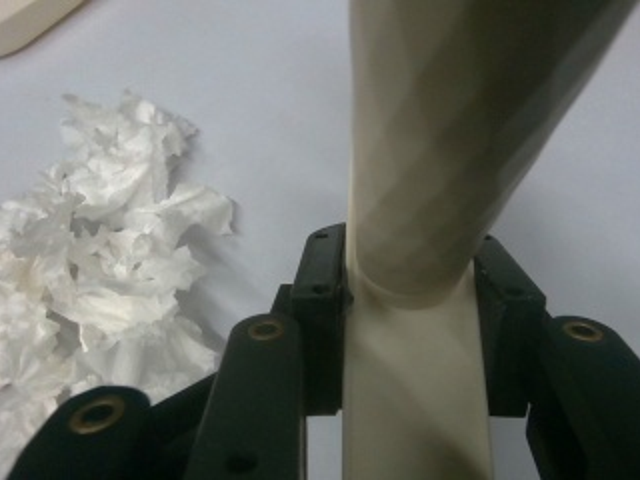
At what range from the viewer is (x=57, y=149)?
23.5 centimetres

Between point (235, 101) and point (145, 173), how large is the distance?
0.211 feet

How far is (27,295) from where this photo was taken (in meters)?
0.172

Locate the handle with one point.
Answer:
(433, 201)

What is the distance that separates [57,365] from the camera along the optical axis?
0.170 m

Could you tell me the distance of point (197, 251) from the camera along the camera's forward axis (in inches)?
7.82

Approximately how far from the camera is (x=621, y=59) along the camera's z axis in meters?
0.213

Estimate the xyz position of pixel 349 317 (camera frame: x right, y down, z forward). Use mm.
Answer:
(6, 15, 86)

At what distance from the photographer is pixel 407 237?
0.067m

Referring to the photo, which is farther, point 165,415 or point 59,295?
point 59,295

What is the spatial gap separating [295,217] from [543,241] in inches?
4.29

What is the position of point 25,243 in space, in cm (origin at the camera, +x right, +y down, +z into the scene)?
(-10.2, 0.1, 15.9)

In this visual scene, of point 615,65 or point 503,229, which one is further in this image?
point 615,65

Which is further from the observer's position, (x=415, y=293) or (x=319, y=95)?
(x=319, y=95)

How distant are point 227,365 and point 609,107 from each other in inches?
8.76

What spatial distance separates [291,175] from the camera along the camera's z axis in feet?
0.686

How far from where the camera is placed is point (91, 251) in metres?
0.179
